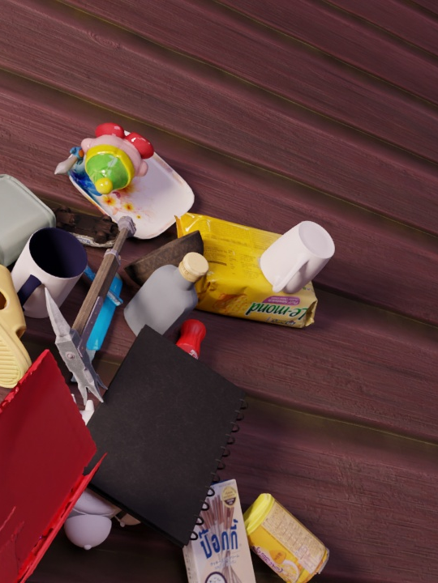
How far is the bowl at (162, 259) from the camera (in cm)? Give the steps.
Edges: (125, 280), (202, 240)
Physical size ≈ 12.5 cm
Apparent size = √((202 - 125)² + (280 - 240)²) = 87 px
Focal length ≈ 740 px
Distance = focal length · physical size / apparent size = 740 · 12.5 / 87 = 106.3 cm
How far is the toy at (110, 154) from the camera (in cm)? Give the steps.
Edges: (55, 172), (153, 148)
Physical size ≈ 15.2 cm
Apparent size = √((153 - 55)² + (172 - 148)²) = 101 px
Distance = focal length · physical size / apparent size = 740 · 15.2 / 101 = 111.4 cm
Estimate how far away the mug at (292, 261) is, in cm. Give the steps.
Edges: (268, 282), (327, 231)
Physical size ≈ 11.6 cm
Apparent size = √((327 - 268)² + (282 - 231)²) = 78 px
Distance = focal length · physical size / apparent size = 740 · 11.6 / 78 = 110.1 cm
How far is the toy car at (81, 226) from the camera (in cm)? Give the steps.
Edges: (54, 216), (118, 231)
Physical size ≈ 9.5 cm
Apparent size = √((118 - 54)² + (231 - 216)²) = 66 px
Distance = focal length · physical size / apparent size = 740 · 9.5 / 66 = 106.5 cm
